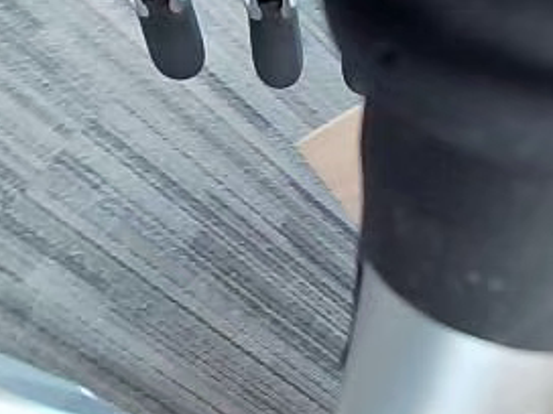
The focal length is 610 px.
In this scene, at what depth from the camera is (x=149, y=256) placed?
0.645 metres

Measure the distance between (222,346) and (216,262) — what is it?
0.087 metres

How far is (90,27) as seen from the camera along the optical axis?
2.177 feet

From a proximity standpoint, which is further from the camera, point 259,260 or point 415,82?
point 259,260

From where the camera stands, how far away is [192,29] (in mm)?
175

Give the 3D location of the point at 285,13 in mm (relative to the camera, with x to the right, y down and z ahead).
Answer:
(3, -52, 164)

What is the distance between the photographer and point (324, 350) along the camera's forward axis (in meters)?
0.710

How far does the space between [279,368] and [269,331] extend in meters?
0.041

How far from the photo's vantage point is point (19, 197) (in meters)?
0.605

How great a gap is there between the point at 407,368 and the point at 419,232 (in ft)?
0.055

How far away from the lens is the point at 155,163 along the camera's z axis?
2.188 ft

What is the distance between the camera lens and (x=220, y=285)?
2.202ft

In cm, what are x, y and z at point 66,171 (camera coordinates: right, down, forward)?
(-20.1, -3.5, 62.7)

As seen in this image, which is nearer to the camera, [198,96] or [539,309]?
[539,309]

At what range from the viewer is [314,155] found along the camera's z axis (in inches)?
26.30

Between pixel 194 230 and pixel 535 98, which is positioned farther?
pixel 194 230

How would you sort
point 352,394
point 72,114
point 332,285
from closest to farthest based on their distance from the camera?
point 352,394, point 72,114, point 332,285

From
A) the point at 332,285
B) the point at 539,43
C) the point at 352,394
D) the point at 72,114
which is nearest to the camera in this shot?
the point at 539,43

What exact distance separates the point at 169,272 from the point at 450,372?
604 millimetres

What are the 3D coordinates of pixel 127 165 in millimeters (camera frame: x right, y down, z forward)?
(-150, -43, 653)

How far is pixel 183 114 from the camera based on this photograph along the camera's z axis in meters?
0.690

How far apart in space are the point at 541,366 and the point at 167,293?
0.606 metres

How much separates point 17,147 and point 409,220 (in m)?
0.614
